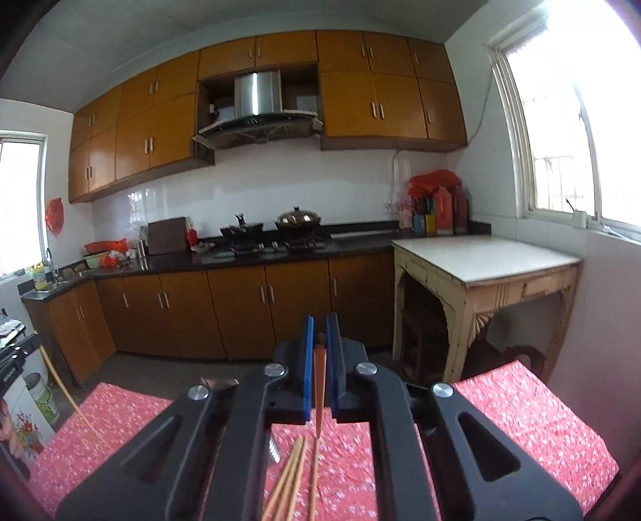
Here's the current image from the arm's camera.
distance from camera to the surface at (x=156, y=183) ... 179 cm.
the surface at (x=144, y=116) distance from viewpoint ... 131 cm.
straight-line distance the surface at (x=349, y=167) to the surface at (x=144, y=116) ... 174 cm.
